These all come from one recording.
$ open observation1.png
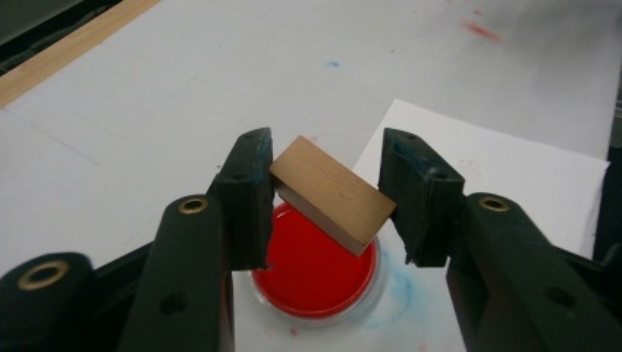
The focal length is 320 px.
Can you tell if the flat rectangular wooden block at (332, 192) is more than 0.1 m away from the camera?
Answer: no
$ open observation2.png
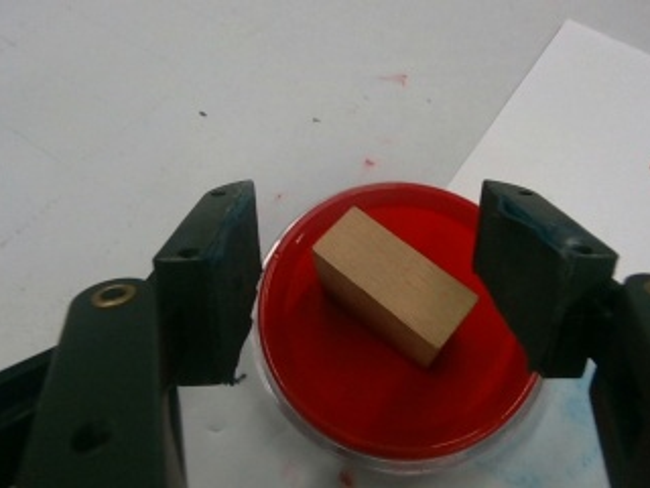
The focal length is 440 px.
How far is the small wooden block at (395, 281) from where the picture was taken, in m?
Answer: 0.095 m
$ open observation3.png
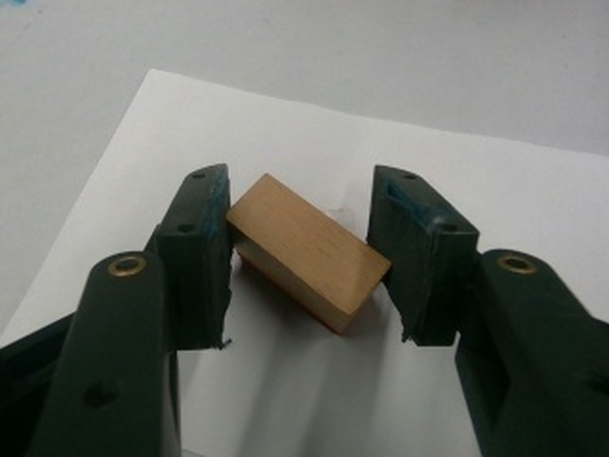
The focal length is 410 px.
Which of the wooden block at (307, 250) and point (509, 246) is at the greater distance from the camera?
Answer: point (509, 246)
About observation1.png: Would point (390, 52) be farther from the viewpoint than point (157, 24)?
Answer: no
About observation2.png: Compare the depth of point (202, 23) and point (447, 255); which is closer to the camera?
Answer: point (447, 255)
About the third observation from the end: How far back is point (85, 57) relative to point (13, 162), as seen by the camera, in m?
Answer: 0.080 m
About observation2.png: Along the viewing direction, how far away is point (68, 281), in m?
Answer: 0.140 m
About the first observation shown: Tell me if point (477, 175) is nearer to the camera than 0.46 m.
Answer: yes
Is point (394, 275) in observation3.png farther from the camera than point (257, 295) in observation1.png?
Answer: no
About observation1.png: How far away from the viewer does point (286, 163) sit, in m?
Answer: 0.089 m
